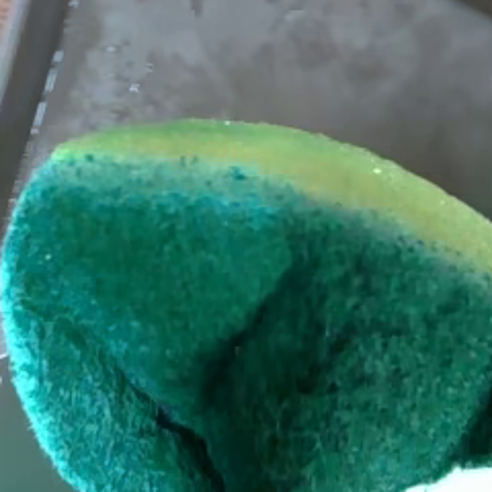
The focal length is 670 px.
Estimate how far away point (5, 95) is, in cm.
17.1
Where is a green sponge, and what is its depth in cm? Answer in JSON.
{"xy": [298, 343], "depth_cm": 7.1}
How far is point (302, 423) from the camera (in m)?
0.072
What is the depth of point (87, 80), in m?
0.181
